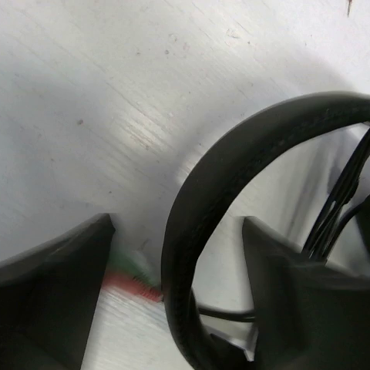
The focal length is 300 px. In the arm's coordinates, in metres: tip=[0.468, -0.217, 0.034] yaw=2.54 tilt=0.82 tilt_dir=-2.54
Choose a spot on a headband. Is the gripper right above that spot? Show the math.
Headband: pixel (254, 131)
Spot straight below the gripper: (175, 221)
Error right in the picture ~ 0.031 m
Error up in the picture ~ 0.043 m
Picture right, in the arm's axes = (cos(yaw), sin(yaw)) = (cos(2.54), sin(2.54)) = (-0.824, 0.566)
Picture up, in the arm's axes = (-sin(yaw), cos(yaw)) = (-0.566, -0.824)
Move = error right * picture right + error up * picture up = 0.031 * (-0.824, 0.566) + 0.043 * (-0.566, -0.824) = (-0.050, -0.018) m
New position = tip + move = (0.468, -0.217) + (-0.050, -0.018) = (0.418, -0.235) m
Length of the move = sqrt((-0.050)**2 + (-0.018)**2) = 0.053 m
Lined up (within 0.02 m)? 0.053 >= 0.02, so no
